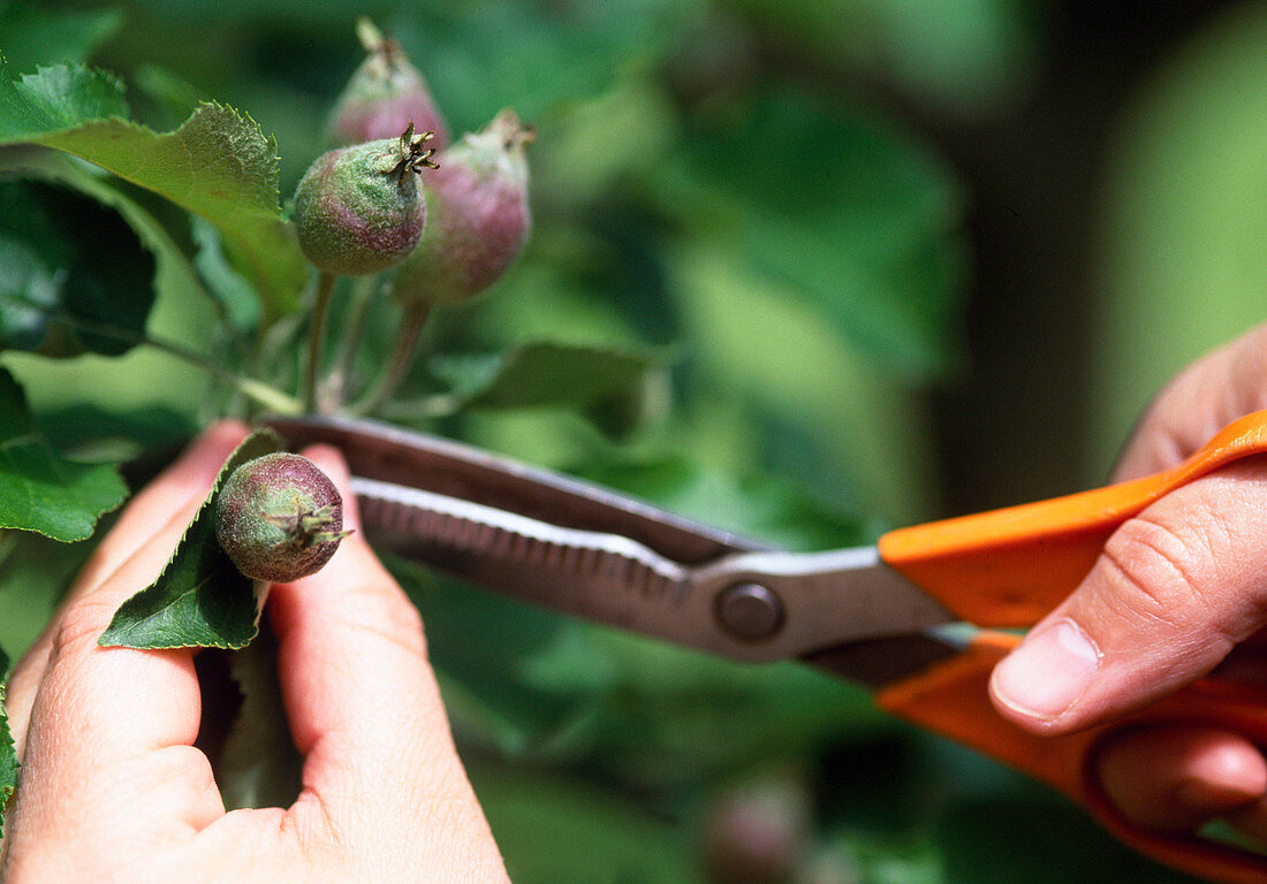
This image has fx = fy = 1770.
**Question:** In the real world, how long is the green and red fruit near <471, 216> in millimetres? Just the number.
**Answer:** 28

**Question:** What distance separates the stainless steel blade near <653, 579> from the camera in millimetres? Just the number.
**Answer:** 254

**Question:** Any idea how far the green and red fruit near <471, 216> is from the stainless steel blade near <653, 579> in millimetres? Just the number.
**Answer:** 58

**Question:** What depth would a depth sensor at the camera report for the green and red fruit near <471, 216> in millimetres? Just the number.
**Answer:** 236

